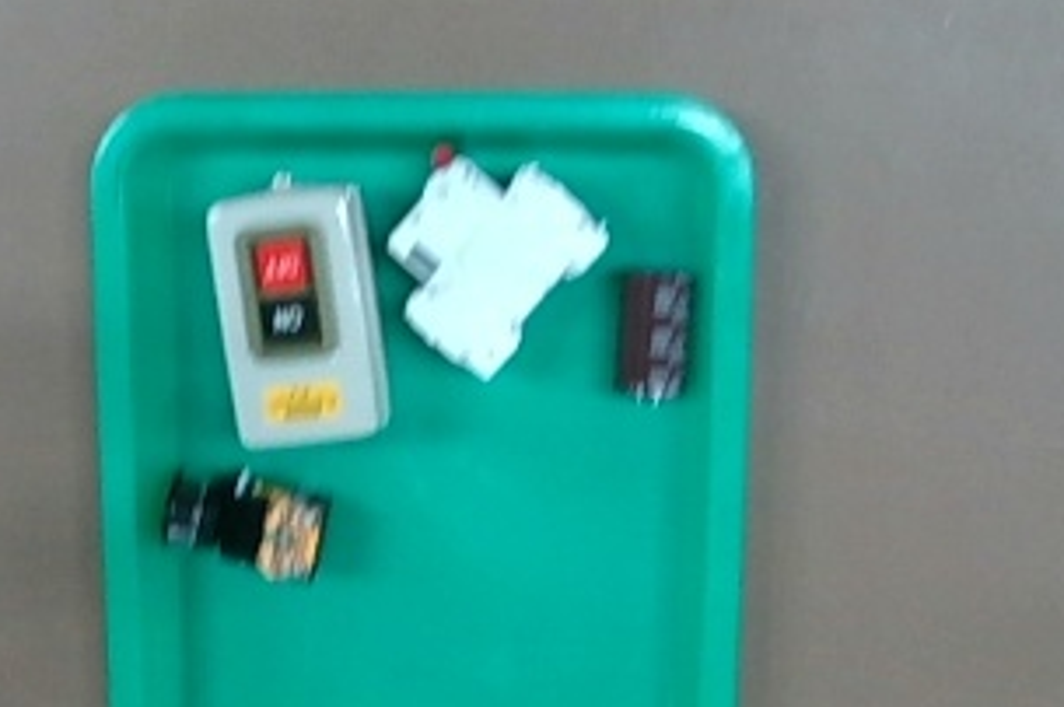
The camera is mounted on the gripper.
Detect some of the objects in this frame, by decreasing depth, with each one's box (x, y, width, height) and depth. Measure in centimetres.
- black cylindrical capacitor: [616, 270, 80, 132], 53.9 cm
- white circuit breaker: [388, 158, 221, 224], 53.3 cm
- white circuit breaker: [206, 175, 182, 273], 52.1 cm

